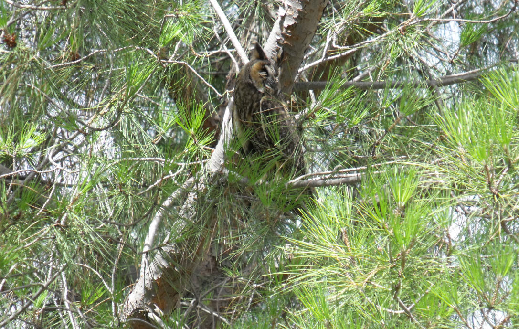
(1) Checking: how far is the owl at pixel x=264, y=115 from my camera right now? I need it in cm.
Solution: 150.2 centimeters
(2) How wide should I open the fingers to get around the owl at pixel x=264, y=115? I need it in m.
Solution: 0.135 meters
